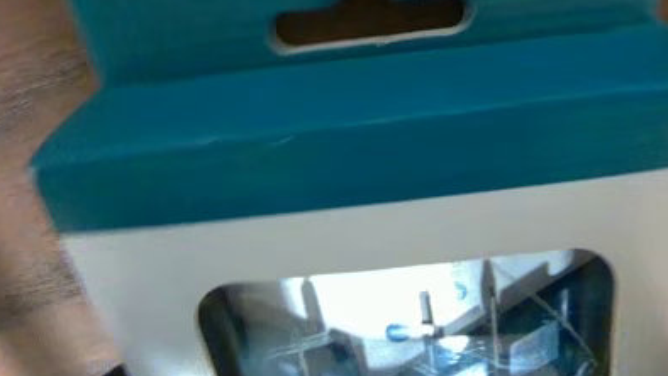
What's the z-distance of the spot at column 272, row 36 from the camera (centimeters)? Number only.
Answer: 6.8
Is the spot at column 58, row 368 nearer the camera than the spot at column 458, row 36 is? Reply YES or NO.
Answer: NO
The spot at column 175, row 319 and the spot at column 44, row 273: which one is nearer to the camera?
Answer: spot at column 175, row 319
What's the distance between the spot at column 272, row 36 and the spot at column 44, row 273 (centimeters)? Number only.
Answer: 5.7
Which is at a greater distance from the camera, the spot at column 648, row 298 or the spot at column 9, row 282?
Answer: spot at column 9, row 282
